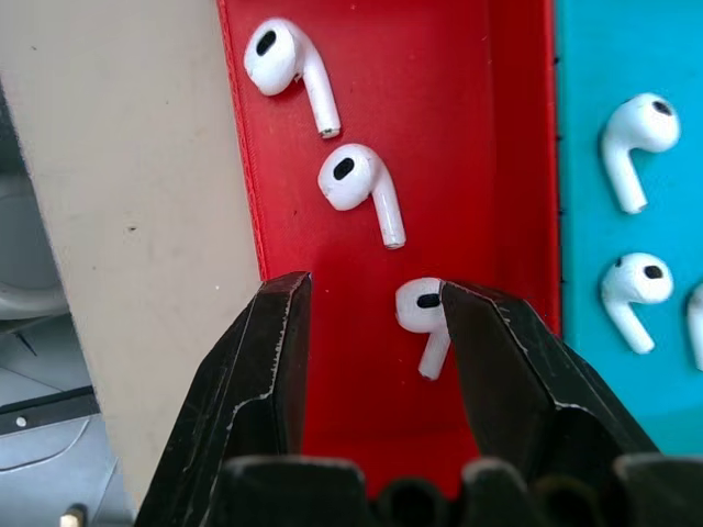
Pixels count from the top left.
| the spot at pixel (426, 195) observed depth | 13 centimeters |
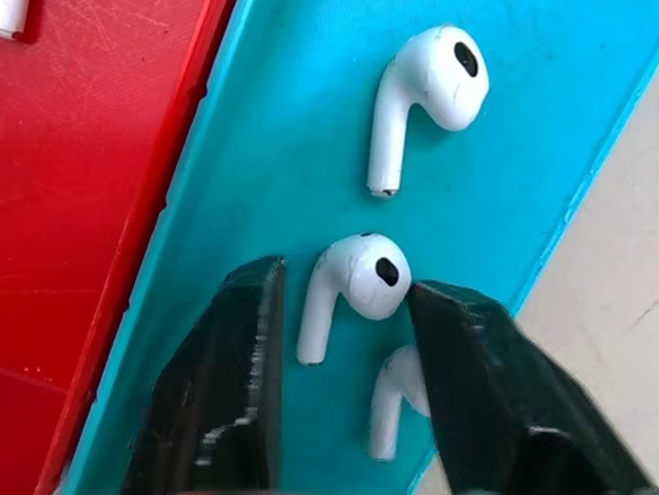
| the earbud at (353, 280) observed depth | 10 centimeters |
